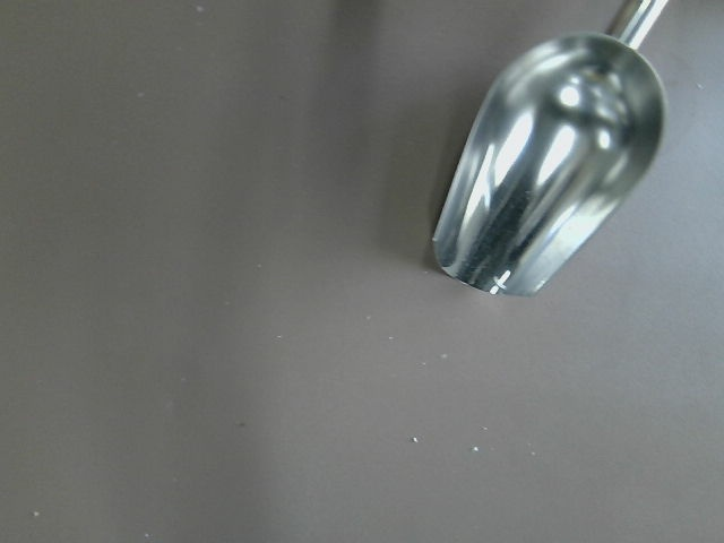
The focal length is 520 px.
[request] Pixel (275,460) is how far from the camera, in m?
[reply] In this image, the depth of pixel (275,460) is roughly 0.319 m.
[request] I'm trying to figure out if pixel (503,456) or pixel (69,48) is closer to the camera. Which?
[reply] Of pixel (503,456) and pixel (69,48), the shallower in depth is pixel (69,48).
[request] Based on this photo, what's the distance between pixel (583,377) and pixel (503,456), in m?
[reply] The straight-line distance between pixel (583,377) and pixel (503,456) is 0.071 m.
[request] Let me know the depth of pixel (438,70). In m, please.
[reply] From where the picture was taken, pixel (438,70) is about 0.305 m away.
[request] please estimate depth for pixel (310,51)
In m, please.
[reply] Along the camera's viewing axis, pixel (310,51) is 0.298 m out.
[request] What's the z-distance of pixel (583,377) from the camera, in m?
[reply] The z-distance from the camera to pixel (583,377) is 0.333 m.
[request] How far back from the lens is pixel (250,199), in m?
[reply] Pixel (250,199) appears at a camera distance of 0.303 m.
